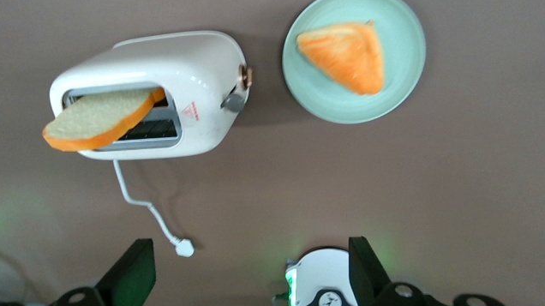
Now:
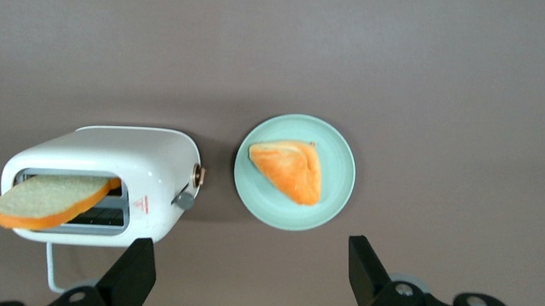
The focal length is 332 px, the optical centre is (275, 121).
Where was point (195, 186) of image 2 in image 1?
[244, 88]
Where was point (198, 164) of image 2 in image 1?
[243, 64]
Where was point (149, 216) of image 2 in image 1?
[200, 122]
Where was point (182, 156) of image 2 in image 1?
[224, 57]
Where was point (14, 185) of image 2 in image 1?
[64, 109]
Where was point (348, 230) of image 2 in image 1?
[418, 115]
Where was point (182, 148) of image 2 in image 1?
[222, 49]
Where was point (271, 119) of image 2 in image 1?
out of view
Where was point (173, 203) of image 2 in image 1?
[223, 107]
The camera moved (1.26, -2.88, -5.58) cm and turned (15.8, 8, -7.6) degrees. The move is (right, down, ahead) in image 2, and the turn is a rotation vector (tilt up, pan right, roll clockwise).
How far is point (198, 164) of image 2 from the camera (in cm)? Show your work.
In image 1: (243, 64)
Lens distortion: small
With the camera's turn undone = (243, 64) rotated by (-15.8, -8, 7.6) degrees = (198, 149)
Parallax in y = 149 − 164 = -15 px
Pixels from centre = 149 − 121 = 28 px
Depth = (focal length × move down − pixels from centre × move ahead) ÷ parallax = (332 × (-2.88) − 28 × (-5.58)) ÷ (-15) = (-956.16 − (-156.24)) ÷ (-15) = -799.92 ÷ (-15) = 53.3 cm
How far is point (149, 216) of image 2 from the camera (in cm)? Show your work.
In image 1: (200, 122)
Lens distortion: small
With the camera's turn undone = (200, 122) rotated by (-15.8, -8, 7.6) degrees = (140, 204)
Parallax in y = 204 − 216 = -12 px
Pixels from centre = 204 − 121 = 83 px
Depth = (focal length × move down − pixels from centre × move ahead) ÷ parallax = (332 × (-2.88) − 83 × (-5.58)) ÷ (-12) = (-956.16 − (-463.14)) ÷ (-12) = -493.02 ÷ (-12) = 41.1 cm
